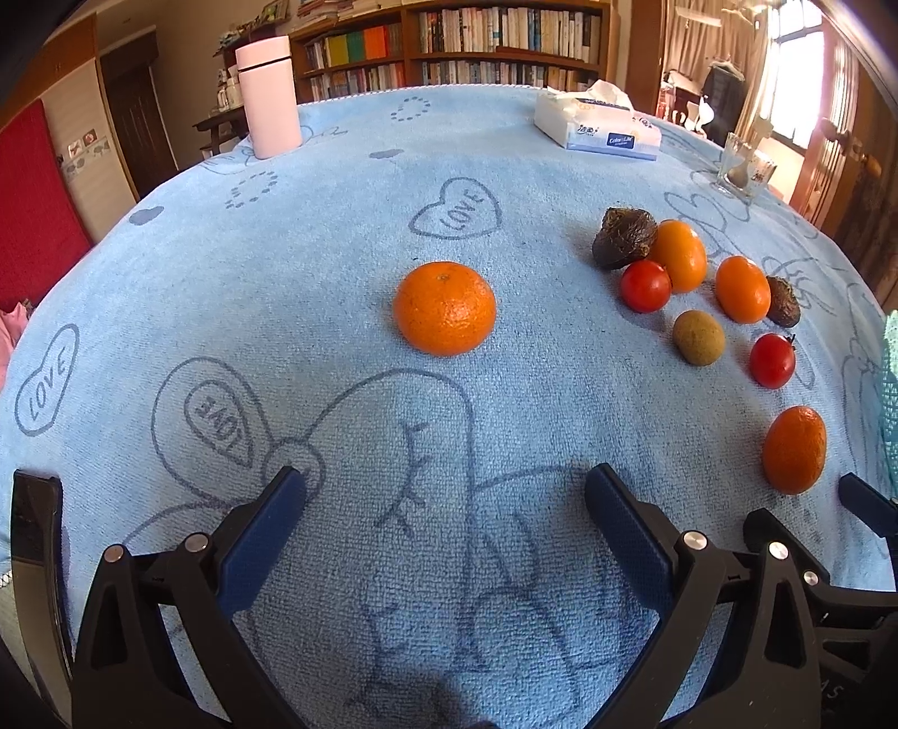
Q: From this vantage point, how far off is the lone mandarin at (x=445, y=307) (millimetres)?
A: Roughly 120 millimetres
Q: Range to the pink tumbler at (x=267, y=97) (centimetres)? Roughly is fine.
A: Roughly 26 centimetres
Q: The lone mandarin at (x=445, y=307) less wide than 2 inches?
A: Yes
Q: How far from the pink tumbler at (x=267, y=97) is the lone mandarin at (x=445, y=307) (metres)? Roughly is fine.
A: Roughly 0.37 metres
